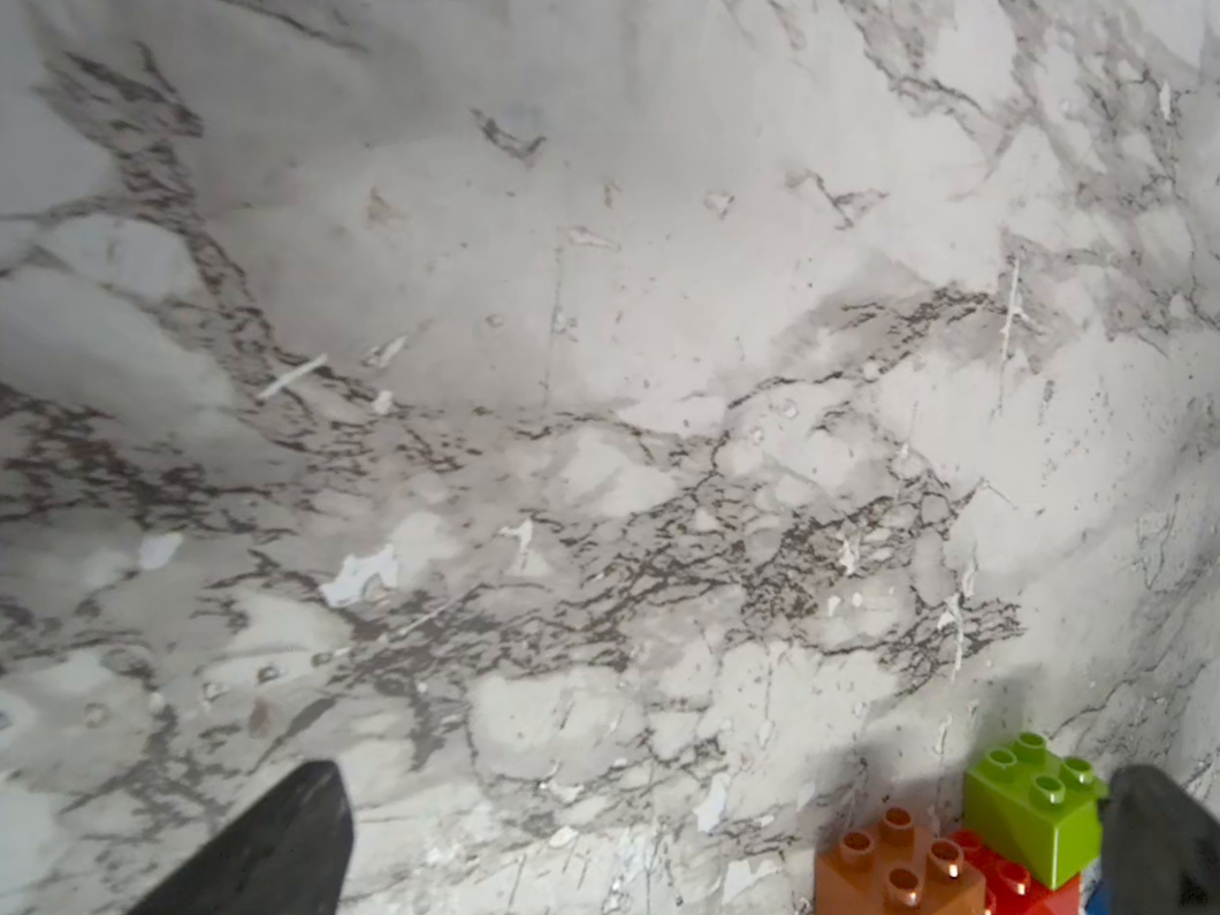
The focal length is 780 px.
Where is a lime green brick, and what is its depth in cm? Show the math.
Location: (1028, 791)
Endpoints: (1004, 855), (1071, 757)
Size in the image = sqrt((1071 - 1004)**2 + (855 - 757)**2) = 119 px
Physical size ~ 3.4 cm
Distance = focal length * physical size / size in the image = 780 * 3.4 / 119 = 22.3 cm
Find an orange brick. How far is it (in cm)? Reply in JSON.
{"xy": [898, 882], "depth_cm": 19.8}
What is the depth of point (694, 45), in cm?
17.1
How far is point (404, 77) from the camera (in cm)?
13.7
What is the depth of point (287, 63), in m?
0.127
